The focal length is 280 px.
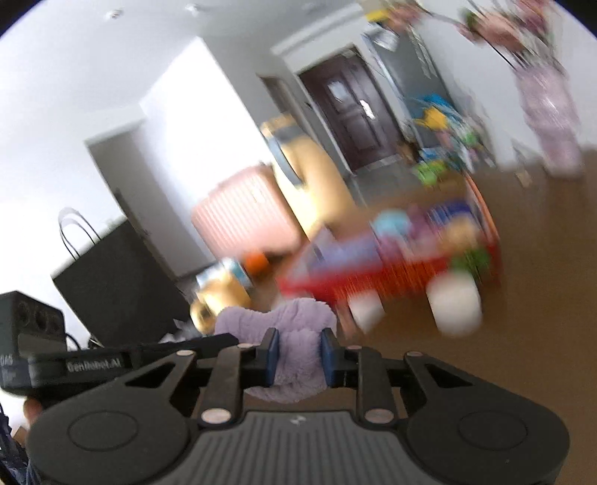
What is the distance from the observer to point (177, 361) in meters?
0.088

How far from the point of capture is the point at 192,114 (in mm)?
2753

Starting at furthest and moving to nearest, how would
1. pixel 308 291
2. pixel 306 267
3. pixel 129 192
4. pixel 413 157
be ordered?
pixel 129 192 > pixel 413 157 > pixel 306 267 > pixel 308 291

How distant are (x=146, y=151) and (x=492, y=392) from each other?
4.260 meters

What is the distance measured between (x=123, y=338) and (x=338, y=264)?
0.514m

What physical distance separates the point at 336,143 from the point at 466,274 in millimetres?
4854

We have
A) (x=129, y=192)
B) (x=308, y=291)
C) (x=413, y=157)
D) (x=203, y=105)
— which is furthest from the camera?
(x=129, y=192)

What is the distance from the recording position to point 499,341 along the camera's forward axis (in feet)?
0.731

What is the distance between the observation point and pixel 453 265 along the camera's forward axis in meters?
0.302

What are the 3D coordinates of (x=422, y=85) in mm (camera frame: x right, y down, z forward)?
(1295, -1916, 2250)

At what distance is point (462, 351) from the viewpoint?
24.3 cm

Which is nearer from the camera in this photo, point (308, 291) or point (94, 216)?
point (308, 291)

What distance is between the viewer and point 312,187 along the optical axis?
574 millimetres

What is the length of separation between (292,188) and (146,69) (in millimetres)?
3116

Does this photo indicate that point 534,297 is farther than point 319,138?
No

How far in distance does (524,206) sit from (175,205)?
13.174 ft

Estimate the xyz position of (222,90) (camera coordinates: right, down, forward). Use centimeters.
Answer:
(-82.9, -193.0, 248.4)

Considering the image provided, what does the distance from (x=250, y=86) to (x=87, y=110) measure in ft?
6.555

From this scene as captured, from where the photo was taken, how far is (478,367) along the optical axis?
21.6cm

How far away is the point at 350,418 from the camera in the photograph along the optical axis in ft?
0.193

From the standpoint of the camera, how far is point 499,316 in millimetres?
246

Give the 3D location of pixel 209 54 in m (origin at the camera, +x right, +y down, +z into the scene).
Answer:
(-0.976, -2.328, 2.250)

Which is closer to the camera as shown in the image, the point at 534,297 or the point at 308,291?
the point at 534,297
